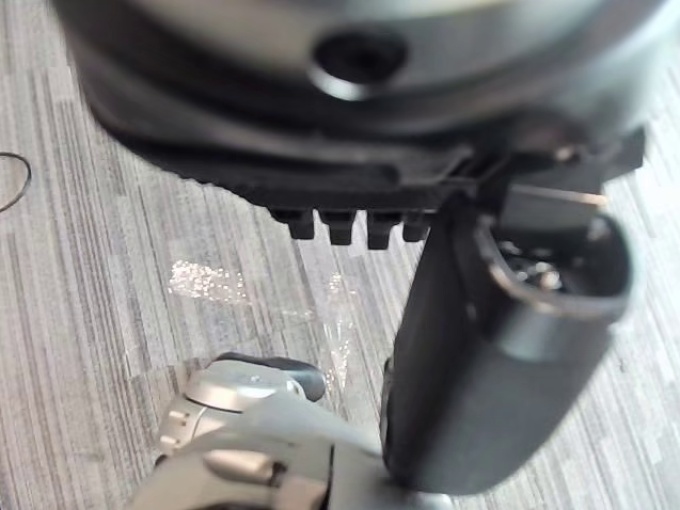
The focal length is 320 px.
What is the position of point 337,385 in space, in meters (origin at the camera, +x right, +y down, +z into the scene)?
(-0.004, 0.251, 0.599)

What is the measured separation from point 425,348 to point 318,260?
0.574 meters

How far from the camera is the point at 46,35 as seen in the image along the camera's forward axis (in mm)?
631

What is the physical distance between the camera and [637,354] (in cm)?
74.8

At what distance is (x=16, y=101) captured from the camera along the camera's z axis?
606 millimetres

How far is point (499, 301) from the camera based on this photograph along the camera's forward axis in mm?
45

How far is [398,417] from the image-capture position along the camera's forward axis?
0.071 m

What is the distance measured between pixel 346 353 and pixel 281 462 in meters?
0.519

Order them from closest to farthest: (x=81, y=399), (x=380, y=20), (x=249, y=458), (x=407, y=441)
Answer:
(x=380, y=20) < (x=407, y=441) < (x=249, y=458) < (x=81, y=399)

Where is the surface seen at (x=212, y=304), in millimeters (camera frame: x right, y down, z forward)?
(-232, 91, 589)

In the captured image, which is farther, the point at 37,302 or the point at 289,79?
the point at 37,302

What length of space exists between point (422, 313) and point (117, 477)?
28.90 inches

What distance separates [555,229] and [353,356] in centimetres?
60.1

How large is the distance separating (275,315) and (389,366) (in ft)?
1.763

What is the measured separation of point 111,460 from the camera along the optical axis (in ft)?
1.795

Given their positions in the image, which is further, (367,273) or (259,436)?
(367,273)

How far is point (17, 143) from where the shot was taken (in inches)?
23.43

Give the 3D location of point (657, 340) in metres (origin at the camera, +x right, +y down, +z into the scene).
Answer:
(0.814, 0.220, 0.765)

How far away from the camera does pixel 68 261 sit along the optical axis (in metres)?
0.578

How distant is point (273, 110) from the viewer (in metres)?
0.048

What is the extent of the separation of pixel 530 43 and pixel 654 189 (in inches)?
44.79

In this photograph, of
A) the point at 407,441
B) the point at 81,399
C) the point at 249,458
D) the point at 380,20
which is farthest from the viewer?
the point at 81,399

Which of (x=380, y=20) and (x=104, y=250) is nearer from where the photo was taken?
(x=380, y=20)
